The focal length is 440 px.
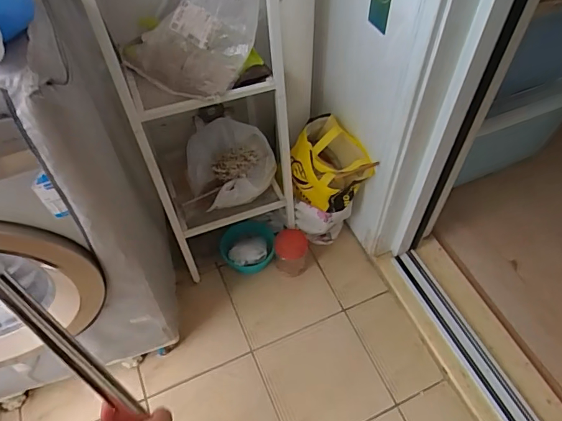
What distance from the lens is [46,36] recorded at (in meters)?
0.61

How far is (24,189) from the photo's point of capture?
0.63 metres

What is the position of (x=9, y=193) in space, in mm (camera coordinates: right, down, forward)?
(-368, -23, 622)

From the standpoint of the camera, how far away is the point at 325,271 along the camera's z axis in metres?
1.41

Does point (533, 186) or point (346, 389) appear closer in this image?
point (346, 389)

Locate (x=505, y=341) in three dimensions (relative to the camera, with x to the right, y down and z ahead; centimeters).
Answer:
(65.7, 38.4, 123.8)

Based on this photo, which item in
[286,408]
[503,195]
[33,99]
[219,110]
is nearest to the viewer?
[33,99]

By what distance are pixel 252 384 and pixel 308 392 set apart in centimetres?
15.4

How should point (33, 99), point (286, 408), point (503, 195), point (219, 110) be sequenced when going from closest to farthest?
point (33, 99) < point (286, 408) < point (219, 110) < point (503, 195)

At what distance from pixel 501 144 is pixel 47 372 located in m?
1.71

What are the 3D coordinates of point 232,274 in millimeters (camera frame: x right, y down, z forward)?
(-150, 202, 1394)

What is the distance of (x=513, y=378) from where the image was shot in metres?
1.18

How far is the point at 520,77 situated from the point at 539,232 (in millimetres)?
532

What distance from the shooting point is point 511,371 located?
3.898 feet

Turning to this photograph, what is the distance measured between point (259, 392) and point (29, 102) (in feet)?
3.06

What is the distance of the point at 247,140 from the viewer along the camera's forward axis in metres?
1.20

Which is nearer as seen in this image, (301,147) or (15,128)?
(15,128)

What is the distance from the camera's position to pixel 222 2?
910mm

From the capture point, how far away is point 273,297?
53.66 inches

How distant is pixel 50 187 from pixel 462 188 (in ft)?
4.42

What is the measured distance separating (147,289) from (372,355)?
684mm

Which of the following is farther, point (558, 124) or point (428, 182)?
point (558, 124)

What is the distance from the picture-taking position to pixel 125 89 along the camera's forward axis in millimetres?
900
